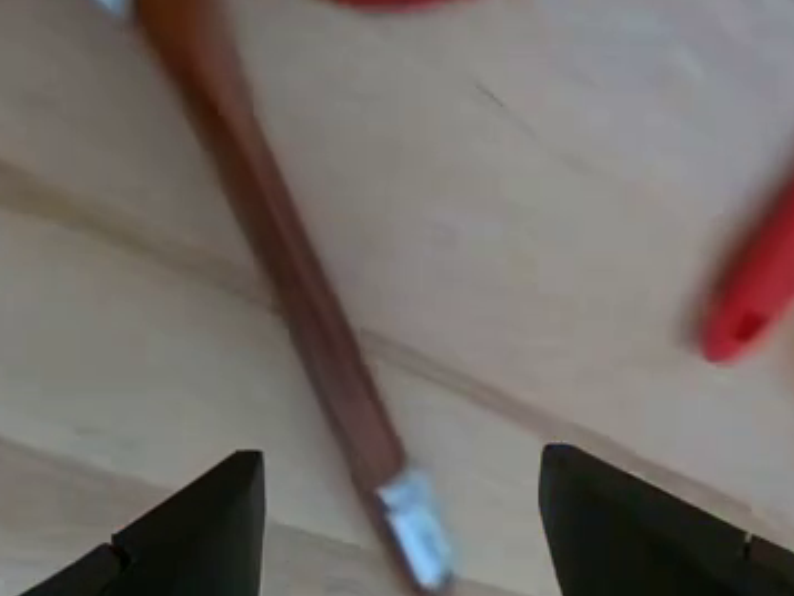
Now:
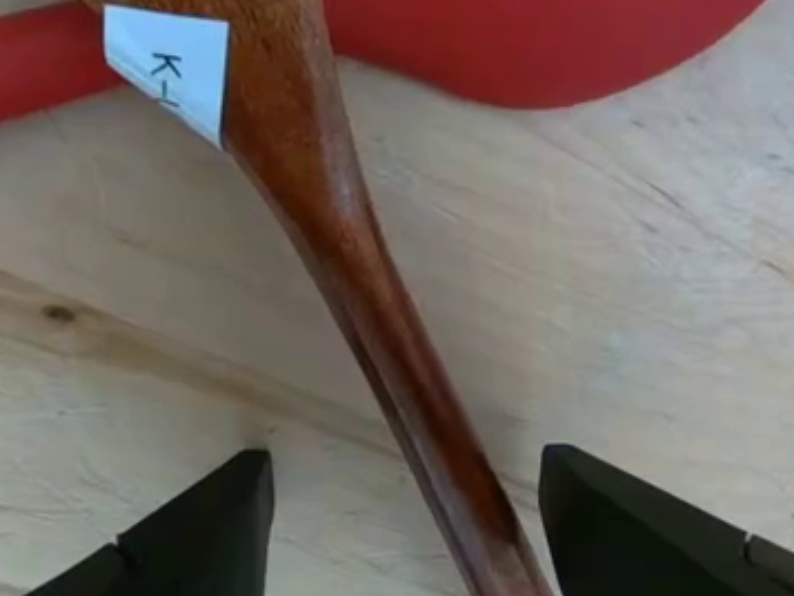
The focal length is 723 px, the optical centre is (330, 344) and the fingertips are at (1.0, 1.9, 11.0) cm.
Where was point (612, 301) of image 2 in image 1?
[444, 177]
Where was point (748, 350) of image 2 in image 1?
[551, 226]
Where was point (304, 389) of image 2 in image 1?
[185, 242]
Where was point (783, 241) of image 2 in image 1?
[580, 140]
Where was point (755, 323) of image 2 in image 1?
[558, 205]
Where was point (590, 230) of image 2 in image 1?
[426, 117]
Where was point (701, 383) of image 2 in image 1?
[514, 251]
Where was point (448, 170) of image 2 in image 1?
[313, 55]
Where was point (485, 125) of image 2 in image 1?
[343, 21]
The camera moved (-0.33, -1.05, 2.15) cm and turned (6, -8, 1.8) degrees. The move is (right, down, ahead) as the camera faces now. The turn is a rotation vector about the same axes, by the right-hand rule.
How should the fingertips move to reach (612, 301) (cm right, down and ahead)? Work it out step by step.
Match in image 1: (444, 177)
Lens distortion: small
Without the rotation = (444, 177) rotated by (-6, 8, -1.8) degrees = (543, 246)
Disparity in x = 543 - 612 = -69 px
Pixels from centre = 543 - 330 = 213 px
Depth = (focal length * move right - pixels from centre * move ahead) / disparity = (723 * (-0.33) - 213 * 2.15) / (-69) = (-238.59 - 457.95) / (-69) = -696.54 / (-69) = 10.1 cm
Right of the camera = (x - centre x) * depth / focal length = (612 - 330) * 10.1 / 723 = 3.9 cm
Down from the camera = (y - centre y) * depth / focal length = (301 - 344) * 10.1 / 723 = -0.6 cm
Offset = (right, down, depth) - fingertips = (3.9, -0.6, 10.1) - (1.0, 1.9, 11.0) = (2.9, -2.5, -0.9) cm
Between the fingers? no
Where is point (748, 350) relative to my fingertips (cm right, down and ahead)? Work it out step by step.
Match in image 1: (551, 226)
Lens distortion: small
Without the rotation = (551, 226) rotated by (-6, 8, -1.8) degrees = (661, 290)
Disparity in x = 661 - 748 = -87 px
Pixels from centre = 661 - 330 = 331 px
Depth = (focal length * move right - pixels from centre * move ahead) / disparity = (723 * (-0.33) - 331 * 2.15) / (-87) = (-238.59 - 711.65) / (-87) = -950.24 / (-87) = 10.9 cm
Right of the camera = (x - centre x) * depth / focal length = (748 - 330) * 10.9 / 723 = 6.3 cm
Down from the camera = (y - centre y) * depth / focal length = (350 - 344) * 10.9 / 723 = 0.1 cm
Offset = (right, down, depth) - fingertips = (6.3, 0.1, 10.9) - (1.0, 1.9, 11.0) = (5.3, -1.8, -0.1) cm
Between the fingers? no
